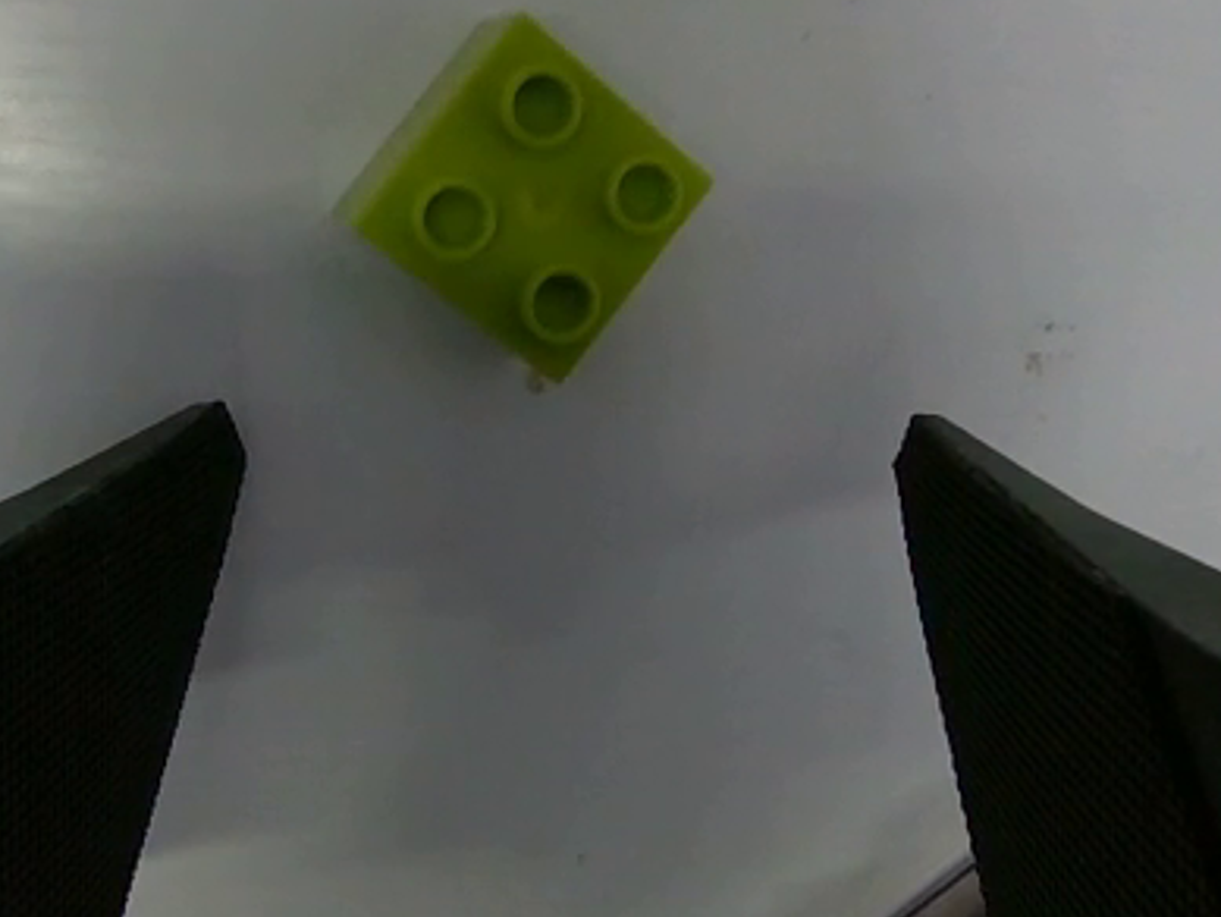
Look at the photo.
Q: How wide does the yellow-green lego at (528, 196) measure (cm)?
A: Approx. 3.2 centimetres
